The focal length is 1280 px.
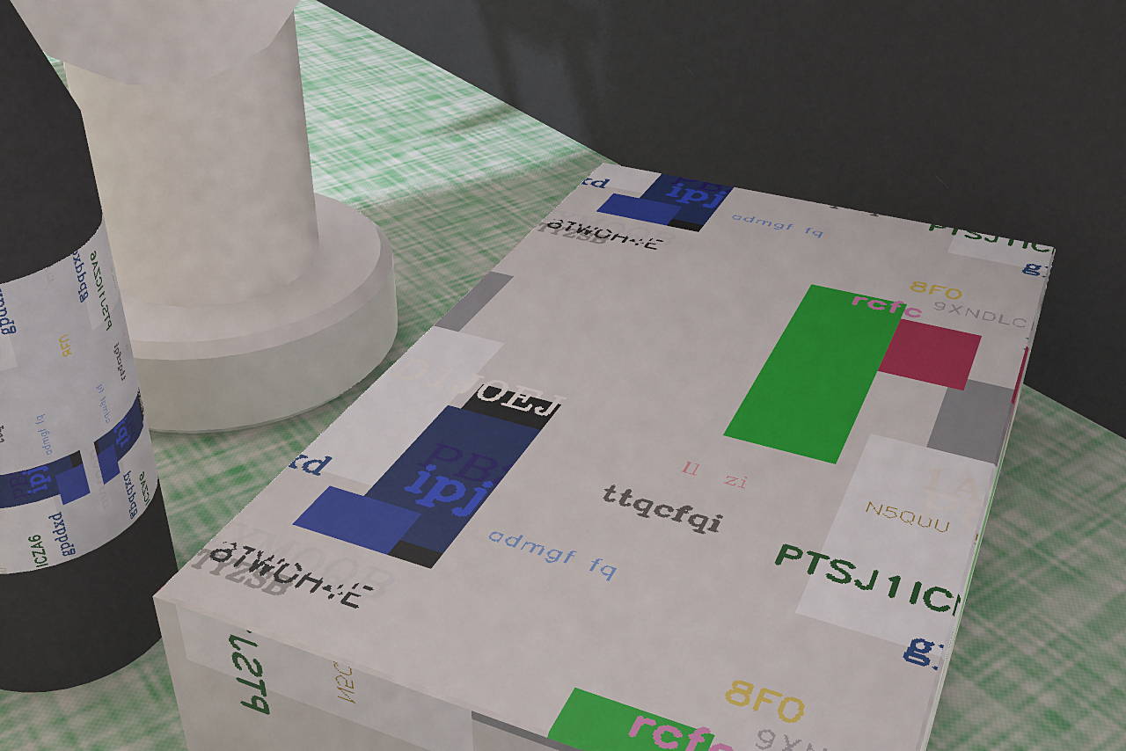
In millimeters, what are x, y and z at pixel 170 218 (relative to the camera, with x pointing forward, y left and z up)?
(398, 122, 49)

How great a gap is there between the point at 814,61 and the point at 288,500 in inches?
11.14

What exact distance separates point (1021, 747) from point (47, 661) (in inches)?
9.47

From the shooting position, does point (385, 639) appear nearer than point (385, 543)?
Yes

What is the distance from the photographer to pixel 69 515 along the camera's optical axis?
11.80 inches

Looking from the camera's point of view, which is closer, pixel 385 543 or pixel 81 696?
pixel 385 543

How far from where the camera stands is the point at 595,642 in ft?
0.83

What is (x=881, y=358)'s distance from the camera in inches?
13.41

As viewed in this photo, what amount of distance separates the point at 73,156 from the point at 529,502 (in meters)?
0.12

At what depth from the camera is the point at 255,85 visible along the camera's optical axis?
1.271ft

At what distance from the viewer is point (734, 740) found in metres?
0.23

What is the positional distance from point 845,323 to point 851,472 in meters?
0.07

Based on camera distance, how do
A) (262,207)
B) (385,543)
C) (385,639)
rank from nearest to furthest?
(385,639) → (385,543) → (262,207)

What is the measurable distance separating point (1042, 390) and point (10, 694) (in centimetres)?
33.4

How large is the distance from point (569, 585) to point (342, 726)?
5.4cm

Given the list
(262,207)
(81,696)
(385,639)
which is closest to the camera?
(385,639)

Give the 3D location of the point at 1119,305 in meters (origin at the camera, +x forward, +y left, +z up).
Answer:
(0.403, -0.175, 0.022)

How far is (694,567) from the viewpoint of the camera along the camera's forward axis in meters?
0.27

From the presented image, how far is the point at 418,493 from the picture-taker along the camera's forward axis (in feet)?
0.96

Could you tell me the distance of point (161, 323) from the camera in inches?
16.02

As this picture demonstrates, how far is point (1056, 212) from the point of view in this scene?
0.41 meters

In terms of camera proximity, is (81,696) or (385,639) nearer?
(385,639)

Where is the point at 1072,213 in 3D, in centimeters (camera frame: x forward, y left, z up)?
(40.6, -16.2, 5.2)
